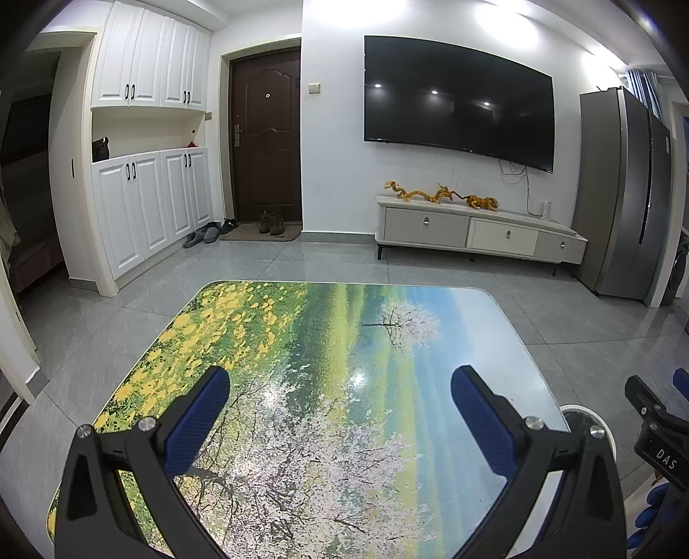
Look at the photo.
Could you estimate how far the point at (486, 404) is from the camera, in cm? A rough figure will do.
About 7cm
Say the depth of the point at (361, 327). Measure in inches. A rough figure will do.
About 15in
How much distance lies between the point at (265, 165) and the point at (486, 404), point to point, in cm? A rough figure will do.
About 284cm
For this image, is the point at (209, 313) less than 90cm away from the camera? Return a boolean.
True
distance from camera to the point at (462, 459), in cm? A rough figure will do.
About 20cm
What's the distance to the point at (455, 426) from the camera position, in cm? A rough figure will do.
About 23cm
